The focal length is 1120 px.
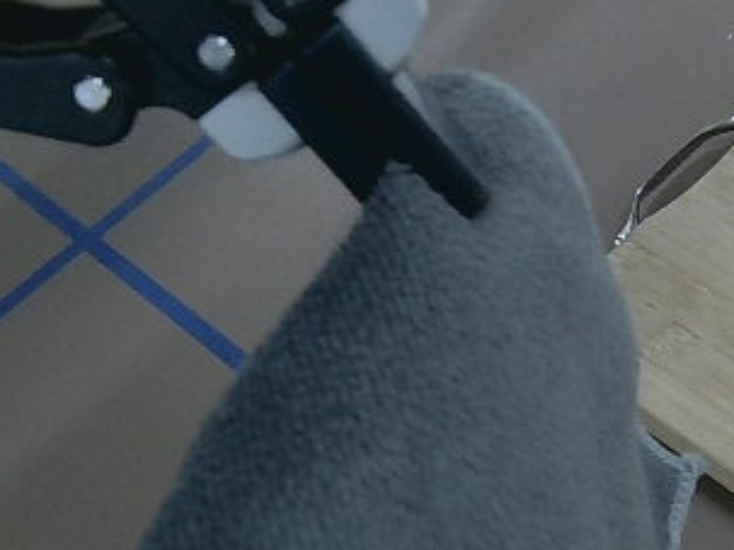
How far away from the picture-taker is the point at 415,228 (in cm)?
19.9

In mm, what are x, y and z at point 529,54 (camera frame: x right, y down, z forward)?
(89, -121, 622)

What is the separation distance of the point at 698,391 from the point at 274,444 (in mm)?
307

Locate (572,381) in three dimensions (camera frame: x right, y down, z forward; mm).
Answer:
(39, 20, 212)

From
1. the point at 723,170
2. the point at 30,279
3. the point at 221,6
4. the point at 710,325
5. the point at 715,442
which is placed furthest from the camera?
the point at 30,279

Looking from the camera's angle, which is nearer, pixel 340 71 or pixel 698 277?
pixel 340 71

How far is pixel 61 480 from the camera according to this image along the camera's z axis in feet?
1.711

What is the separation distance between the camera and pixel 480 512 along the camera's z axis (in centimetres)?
19.4

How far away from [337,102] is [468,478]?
0.067 metres

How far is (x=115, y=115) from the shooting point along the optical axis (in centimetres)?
18.7

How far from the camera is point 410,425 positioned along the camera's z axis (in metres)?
0.190

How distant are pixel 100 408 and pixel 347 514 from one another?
0.381 metres

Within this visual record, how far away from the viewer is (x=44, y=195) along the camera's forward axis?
0.644 m

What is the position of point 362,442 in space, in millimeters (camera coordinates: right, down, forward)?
(-1, 28, 186)

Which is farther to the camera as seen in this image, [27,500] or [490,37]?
[490,37]

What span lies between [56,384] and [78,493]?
0.066m

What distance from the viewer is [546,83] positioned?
604mm

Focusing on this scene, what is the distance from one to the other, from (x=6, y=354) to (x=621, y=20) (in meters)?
0.367

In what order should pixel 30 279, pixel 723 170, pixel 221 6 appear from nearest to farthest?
pixel 221 6 → pixel 723 170 → pixel 30 279

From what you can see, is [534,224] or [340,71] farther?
[534,224]

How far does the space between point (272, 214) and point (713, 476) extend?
0.268 metres

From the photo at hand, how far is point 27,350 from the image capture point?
1.892 feet

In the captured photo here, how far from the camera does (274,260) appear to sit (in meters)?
0.573
